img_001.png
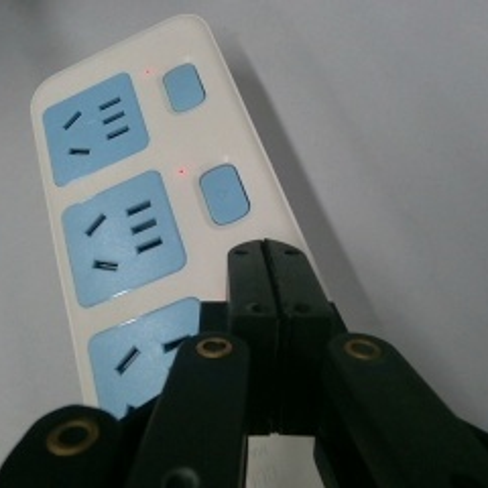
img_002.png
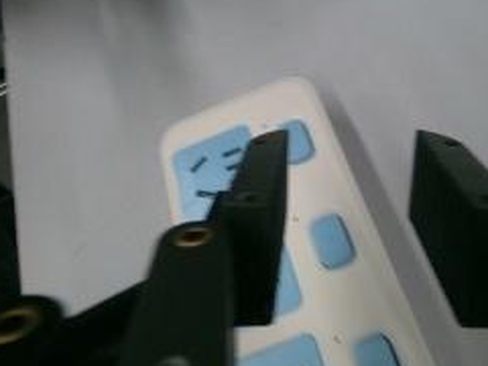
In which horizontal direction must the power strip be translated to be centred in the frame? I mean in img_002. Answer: left
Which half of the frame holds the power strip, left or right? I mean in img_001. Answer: left
